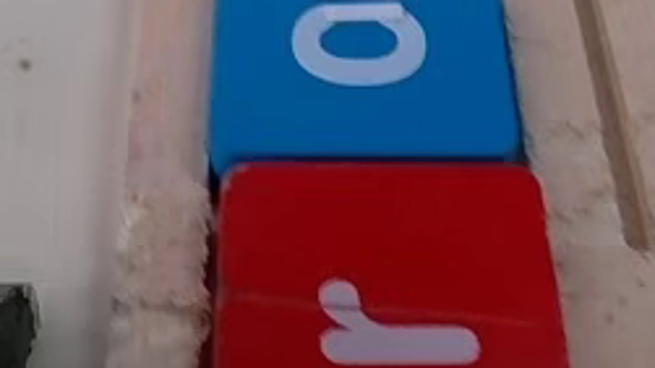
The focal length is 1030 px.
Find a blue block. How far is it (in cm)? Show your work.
Position in the image: (356, 50)
Edges: (216, 61), (508, 47)
Apparent size = sqrt((508 - 216)^2 + (61 - 47)^2) = 292 px
Real size ≈ 3.0 cm
Depth = focal length * real size / apparent size = 1030 * 3.0 / 292 = 10.6 cm
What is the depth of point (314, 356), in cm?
8.7
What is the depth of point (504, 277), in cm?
9.1
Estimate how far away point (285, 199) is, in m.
0.10
